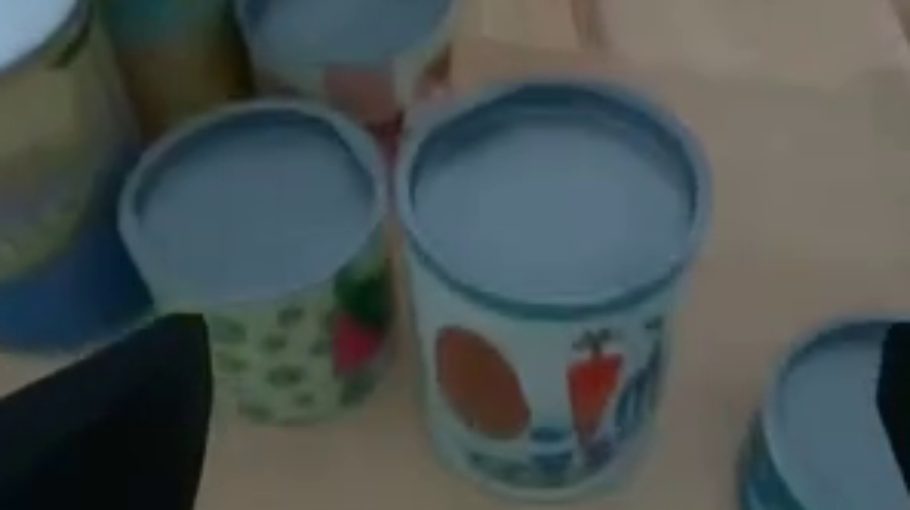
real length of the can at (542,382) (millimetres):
100
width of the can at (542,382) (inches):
2.3
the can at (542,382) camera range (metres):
0.210
